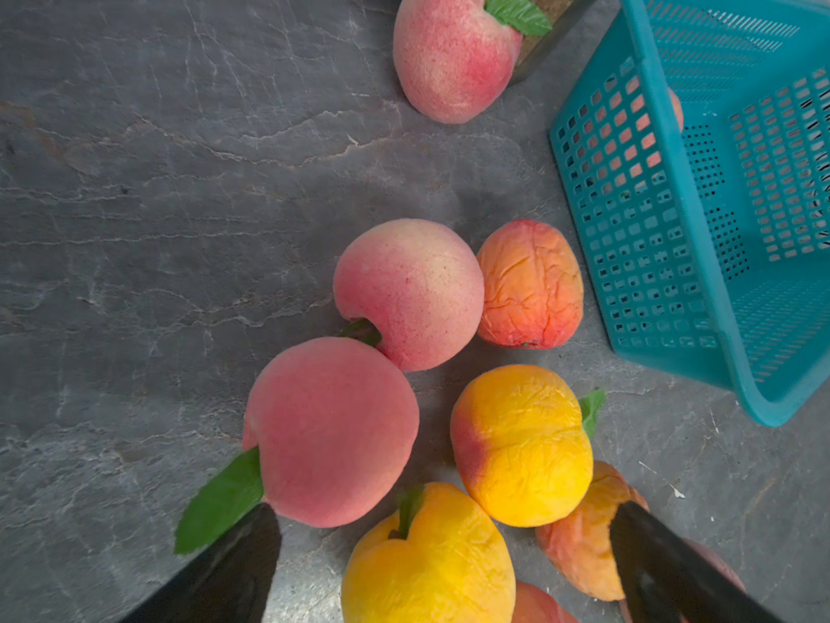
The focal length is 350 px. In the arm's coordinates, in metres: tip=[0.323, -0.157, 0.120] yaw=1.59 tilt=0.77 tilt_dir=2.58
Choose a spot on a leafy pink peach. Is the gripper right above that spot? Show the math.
Leafy pink peach: pixel (330, 430)
Spot straight below the gripper: (387, 475)
Offset right in the picture ≈ -0.023 m
Offset up in the picture ≈ 0.017 m
Picture right, in the arm's axes = (cos(yaw), sin(yaw)) = (cos(1.59), sin(1.59)) = (-0.019, 1.000)
Picture up, in the arm's axes = (-sin(yaw), cos(yaw)) = (-1.000, -0.019)
Move = offset right * picture right + offset up * picture up = -0.023 * (-0.019, 1.000) + 0.017 * (-1.000, -0.019) = (-0.017, -0.023) m
New position = tip + move = (0.323, -0.157) + (-0.017, -0.023) = (0.306, -0.180) m
Length of the move = sqrt((-0.017)^2 + (-0.023)^2) = 0.029 m
Lined up (within 0.02 m)? 0.029 >= 0.02, so no
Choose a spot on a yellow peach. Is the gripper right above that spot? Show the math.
Yellow peach: pixel (429, 561)
Spot straight below the gripper: (387, 475)
Offset right in the picture ≈ 0.019 m
Offset up in the picture ≈ -0.034 m
Picture right, in the arm's axes = (cos(yaw), sin(yaw)) = (cos(1.59), sin(1.59)) = (-0.019, 1.000)
Picture up, in the arm's axes = (-sin(yaw), cos(yaw)) = (-1.000, -0.019)
Move = offset right * picture right + offset up * picture up = 0.019 * (-0.019, 1.000) + (-0.034) * (-1.000, -0.019) = (0.034, 0.020) m
New position = tip + move = (0.323, -0.157) + (0.034, 0.020) = (0.357, -0.137) m
Length of the move = sqrt(0.034^2 + 0.020^2) = 0.039 m
Lined up (within 0.02 m)? 0.039 >= 0.02, so no
